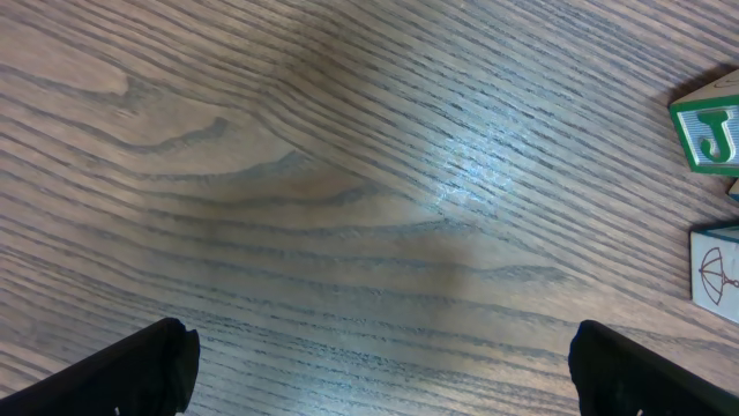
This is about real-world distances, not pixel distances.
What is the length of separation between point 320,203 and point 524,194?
0.081 m

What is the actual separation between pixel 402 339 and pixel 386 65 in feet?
0.358

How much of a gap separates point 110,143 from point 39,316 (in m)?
0.079

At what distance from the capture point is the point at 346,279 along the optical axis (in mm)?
152

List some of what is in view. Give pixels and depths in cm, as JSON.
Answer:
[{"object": "umbrella cube", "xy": [715, 266], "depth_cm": 14.0}]

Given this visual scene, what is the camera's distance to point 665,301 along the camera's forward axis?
0.154 m

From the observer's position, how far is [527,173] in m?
0.146

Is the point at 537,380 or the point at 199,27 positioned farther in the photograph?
the point at 537,380

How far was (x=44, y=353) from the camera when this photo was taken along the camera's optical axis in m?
0.156

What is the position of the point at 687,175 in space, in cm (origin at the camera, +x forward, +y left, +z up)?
(14.7, -12.5, 1.3)

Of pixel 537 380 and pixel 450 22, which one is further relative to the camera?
pixel 537 380

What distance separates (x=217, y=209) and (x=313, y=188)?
3.9 centimetres

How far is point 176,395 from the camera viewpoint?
87 mm

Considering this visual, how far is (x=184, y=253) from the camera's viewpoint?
150mm

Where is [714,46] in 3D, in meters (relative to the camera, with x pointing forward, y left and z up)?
(0.140, -0.129, 0.061)

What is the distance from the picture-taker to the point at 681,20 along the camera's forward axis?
138 mm

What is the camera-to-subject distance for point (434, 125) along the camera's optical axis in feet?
0.470

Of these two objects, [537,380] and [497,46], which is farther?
[537,380]
